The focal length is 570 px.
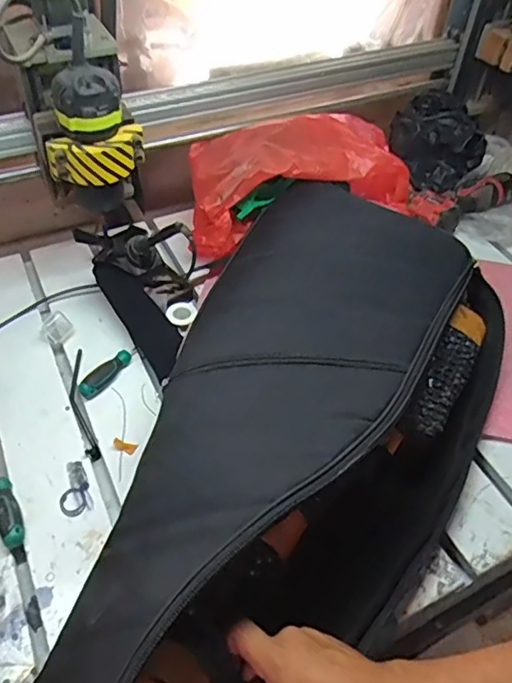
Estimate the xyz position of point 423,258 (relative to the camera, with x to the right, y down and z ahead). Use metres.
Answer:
(0.212, -0.106, 0.723)

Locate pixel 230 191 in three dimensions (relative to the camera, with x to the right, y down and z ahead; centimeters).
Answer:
(-3.6, -20.8, 77.6)

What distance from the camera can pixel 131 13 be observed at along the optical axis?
2431 millimetres

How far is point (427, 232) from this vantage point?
0.753 m

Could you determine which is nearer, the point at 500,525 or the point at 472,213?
the point at 500,525

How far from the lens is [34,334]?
78.0 centimetres

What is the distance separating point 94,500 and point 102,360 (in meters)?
0.206

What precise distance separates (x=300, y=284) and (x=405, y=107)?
508mm

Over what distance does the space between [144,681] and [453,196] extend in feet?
2.702

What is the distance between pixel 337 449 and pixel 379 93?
75.2cm

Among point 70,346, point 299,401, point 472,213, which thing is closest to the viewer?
point 299,401

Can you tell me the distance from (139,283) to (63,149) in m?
0.212

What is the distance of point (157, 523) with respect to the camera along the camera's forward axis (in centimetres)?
48.3

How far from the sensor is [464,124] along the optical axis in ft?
3.046

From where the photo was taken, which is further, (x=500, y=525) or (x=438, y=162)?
(x=438, y=162)

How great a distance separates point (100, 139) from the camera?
650mm

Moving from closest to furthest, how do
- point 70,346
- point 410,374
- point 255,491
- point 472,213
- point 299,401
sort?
point 255,491 → point 299,401 → point 410,374 → point 70,346 → point 472,213

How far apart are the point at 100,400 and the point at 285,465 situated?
0.323 m

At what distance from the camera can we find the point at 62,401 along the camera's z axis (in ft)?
2.338

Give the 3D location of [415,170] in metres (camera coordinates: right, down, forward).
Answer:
(0.284, -0.306, 1.004)

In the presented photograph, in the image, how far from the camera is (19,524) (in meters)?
0.597

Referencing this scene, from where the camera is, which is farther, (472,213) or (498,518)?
(472,213)

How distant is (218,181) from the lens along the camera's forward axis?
0.803m
